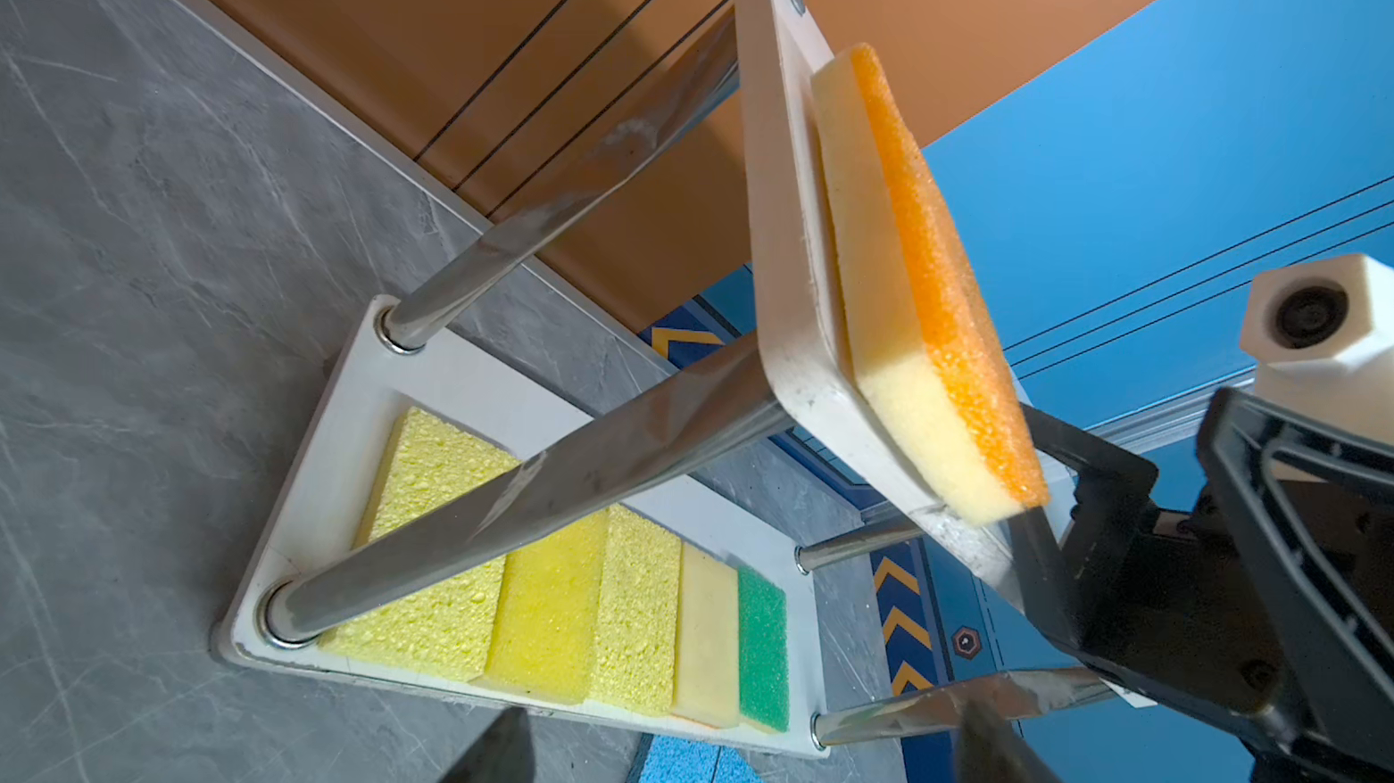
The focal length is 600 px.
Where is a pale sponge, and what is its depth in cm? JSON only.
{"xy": [933, 377], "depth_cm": 11.6}
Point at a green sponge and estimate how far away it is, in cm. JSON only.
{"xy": [760, 597], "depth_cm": 54.0}
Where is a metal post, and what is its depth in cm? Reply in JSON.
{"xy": [701, 80], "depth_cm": 25.7}
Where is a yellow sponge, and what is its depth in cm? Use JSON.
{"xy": [427, 634], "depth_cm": 29.6}
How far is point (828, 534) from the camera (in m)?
0.899
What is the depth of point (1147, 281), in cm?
69.2
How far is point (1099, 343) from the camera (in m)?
0.770
